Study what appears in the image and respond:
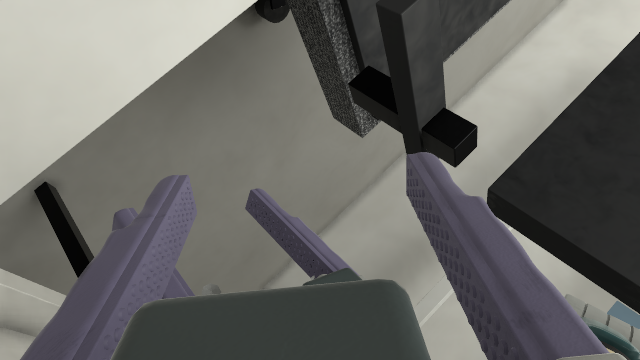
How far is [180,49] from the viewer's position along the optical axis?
446mm

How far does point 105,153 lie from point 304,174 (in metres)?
0.91

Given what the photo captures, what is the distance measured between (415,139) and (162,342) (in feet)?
2.13

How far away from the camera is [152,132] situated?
1.38 m

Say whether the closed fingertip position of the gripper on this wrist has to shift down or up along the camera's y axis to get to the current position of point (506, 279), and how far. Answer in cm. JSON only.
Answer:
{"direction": "down", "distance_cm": 2.0}

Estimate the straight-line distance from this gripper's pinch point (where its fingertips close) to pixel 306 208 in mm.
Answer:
2020

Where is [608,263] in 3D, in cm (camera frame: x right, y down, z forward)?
(42.4, 12.3, 64.9)

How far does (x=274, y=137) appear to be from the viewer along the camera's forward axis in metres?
1.76

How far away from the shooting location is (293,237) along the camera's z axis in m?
0.28

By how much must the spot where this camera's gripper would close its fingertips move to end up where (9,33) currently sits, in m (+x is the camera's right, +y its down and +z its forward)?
(-0.235, -0.116, 0.177)

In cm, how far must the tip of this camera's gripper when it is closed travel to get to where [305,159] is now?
179.8

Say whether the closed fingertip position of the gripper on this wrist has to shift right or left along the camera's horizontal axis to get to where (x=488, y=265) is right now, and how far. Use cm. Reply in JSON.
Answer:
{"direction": "right", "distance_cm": 4.6}

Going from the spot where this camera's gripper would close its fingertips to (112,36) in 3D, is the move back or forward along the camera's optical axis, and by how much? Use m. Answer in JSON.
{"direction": "forward", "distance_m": 0.228}

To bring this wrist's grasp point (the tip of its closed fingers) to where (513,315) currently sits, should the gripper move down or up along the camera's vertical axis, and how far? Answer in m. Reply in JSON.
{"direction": "down", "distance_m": 0.025}

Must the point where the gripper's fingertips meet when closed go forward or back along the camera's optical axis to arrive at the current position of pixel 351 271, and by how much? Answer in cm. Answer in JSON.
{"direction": "forward", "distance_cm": 4.1}

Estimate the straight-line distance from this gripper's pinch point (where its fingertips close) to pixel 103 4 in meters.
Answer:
0.31

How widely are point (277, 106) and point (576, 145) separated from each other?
1.12 metres

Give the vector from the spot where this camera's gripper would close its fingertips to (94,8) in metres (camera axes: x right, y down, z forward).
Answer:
(-0.184, -0.147, 0.207)

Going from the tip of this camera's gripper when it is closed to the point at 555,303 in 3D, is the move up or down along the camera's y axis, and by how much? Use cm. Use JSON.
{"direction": "down", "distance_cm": 2.3}

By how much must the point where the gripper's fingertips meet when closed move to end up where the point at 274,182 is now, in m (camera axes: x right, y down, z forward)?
(-0.189, 0.009, 1.742)
